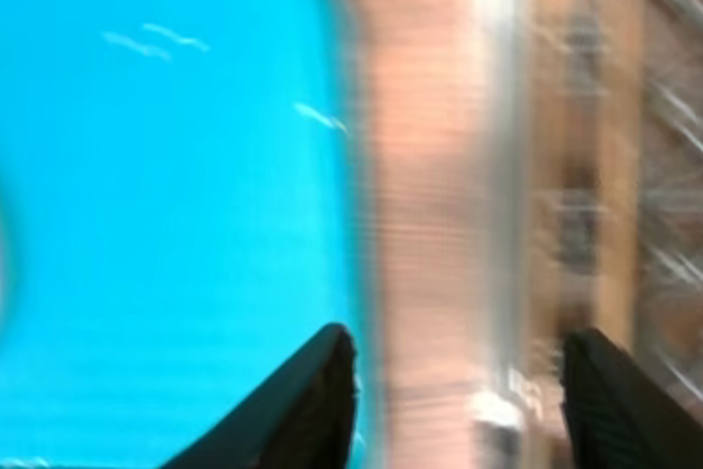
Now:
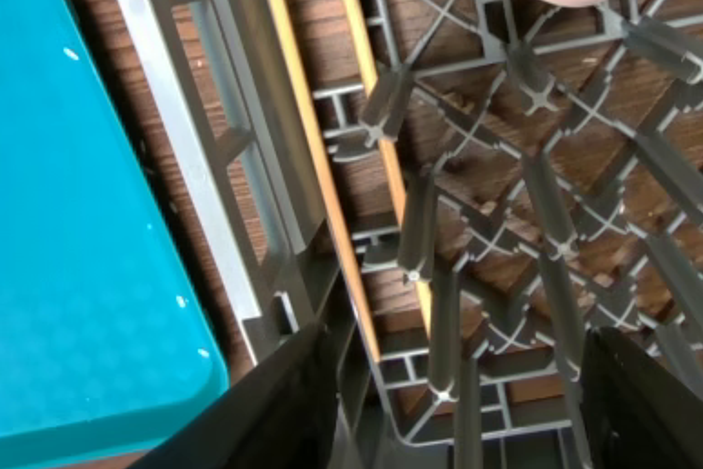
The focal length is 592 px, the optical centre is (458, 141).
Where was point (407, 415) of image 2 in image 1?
out of view
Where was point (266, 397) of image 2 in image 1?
on the gripper
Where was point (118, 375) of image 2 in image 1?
hidden
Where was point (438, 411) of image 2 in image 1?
out of view
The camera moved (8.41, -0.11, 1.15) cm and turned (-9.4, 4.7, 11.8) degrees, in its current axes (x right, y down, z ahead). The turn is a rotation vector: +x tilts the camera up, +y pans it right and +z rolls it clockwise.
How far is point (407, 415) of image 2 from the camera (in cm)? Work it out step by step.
In image 1: out of view, so can't triangulate
Estimated depth ≈ 32.5 cm
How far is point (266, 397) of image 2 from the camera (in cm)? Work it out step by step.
In image 1: it moves with the camera, so can't triangulate
Estimated depth ≈ 6.7 cm
